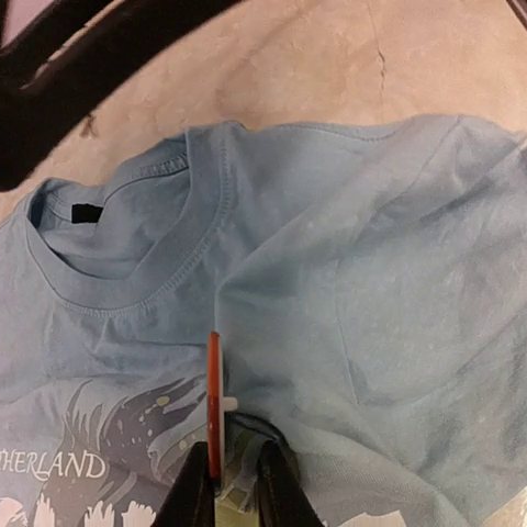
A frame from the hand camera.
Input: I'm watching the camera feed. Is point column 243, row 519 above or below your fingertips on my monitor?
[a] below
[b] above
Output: [a]
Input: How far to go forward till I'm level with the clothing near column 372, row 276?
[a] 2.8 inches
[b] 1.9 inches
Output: [a]
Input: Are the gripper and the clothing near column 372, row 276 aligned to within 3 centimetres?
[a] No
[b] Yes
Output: [a]
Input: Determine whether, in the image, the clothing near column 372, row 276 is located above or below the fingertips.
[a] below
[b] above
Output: [b]
